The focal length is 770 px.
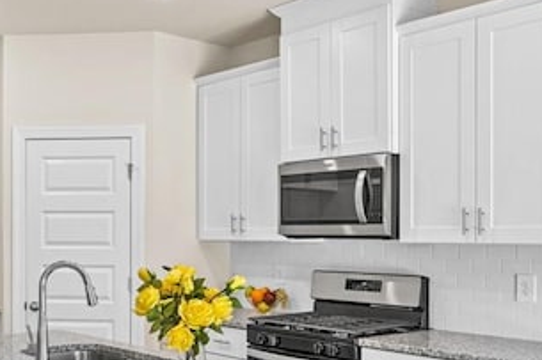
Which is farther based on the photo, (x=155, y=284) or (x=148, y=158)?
(x=148, y=158)

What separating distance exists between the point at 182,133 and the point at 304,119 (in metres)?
1.13

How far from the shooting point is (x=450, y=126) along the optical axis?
363 centimetres

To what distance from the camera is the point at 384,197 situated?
378 cm

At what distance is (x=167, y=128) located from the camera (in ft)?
16.2

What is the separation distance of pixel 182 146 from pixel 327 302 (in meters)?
1.41

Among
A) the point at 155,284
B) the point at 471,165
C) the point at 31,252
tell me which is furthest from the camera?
the point at 31,252

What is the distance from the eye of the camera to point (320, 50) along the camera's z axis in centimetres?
412

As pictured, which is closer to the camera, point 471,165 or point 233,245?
point 471,165

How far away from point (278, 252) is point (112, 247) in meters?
1.05

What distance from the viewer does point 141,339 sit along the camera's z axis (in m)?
4.73

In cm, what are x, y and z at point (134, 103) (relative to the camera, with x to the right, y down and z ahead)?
(-87, -49, 487)

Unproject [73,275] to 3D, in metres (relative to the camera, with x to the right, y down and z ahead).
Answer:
(-1.25, 0.61, 4.76)

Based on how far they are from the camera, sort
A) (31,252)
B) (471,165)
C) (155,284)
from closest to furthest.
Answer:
(155,284)
(471,165)
(31,252)

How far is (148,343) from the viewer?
15.6ft

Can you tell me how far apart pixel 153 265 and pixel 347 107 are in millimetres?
1639

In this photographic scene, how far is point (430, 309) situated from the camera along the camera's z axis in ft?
13.2

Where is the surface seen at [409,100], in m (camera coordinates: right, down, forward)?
(0.65, -0.37, 3.77)

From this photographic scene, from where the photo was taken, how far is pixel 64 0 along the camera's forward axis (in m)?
4.21

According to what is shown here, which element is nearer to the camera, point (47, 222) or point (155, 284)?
point (155, 284)

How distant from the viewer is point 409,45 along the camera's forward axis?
3784 millimetres

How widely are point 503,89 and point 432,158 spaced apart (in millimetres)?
436

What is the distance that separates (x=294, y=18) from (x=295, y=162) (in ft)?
2.59
